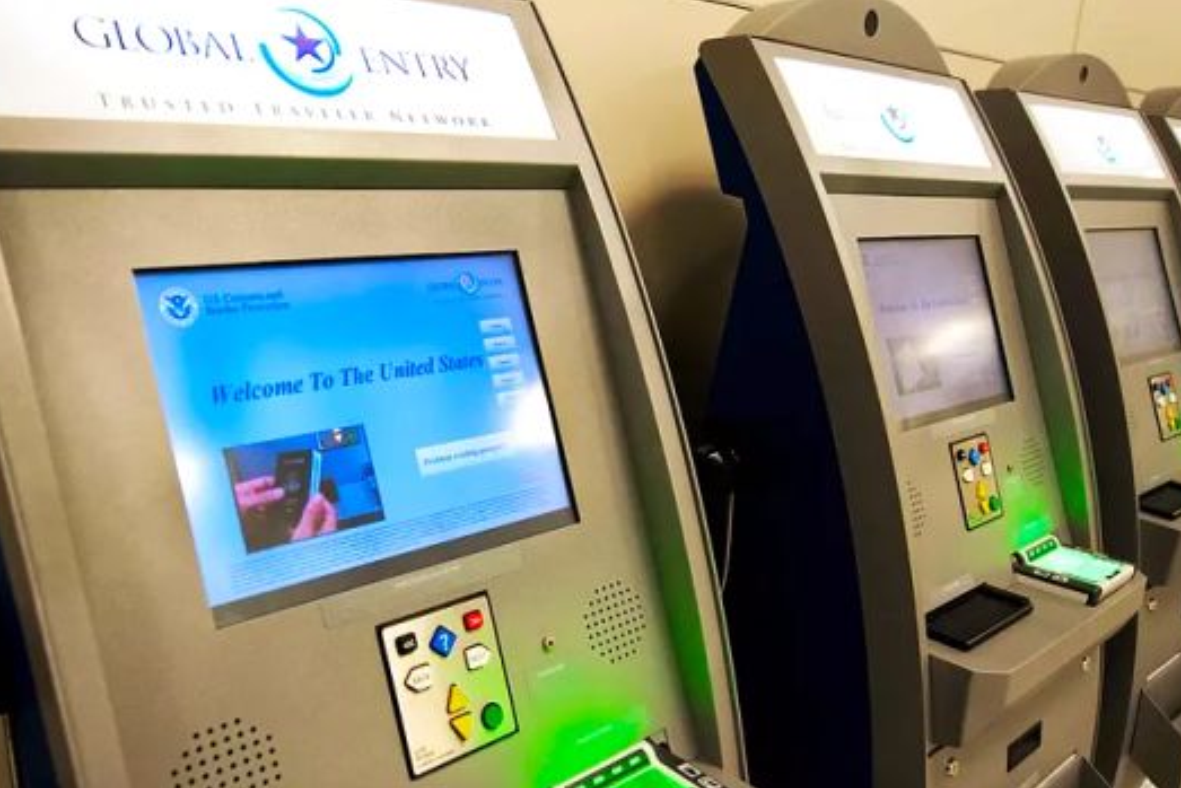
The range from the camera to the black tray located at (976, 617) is 1.524 meters.
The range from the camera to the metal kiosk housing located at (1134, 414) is 2.056 meters.
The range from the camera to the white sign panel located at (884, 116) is 1.556 meters.
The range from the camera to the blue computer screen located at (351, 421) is 1.070 meters.
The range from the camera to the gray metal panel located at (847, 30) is 1.572 meters.
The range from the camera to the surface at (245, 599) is 0.993 meters.
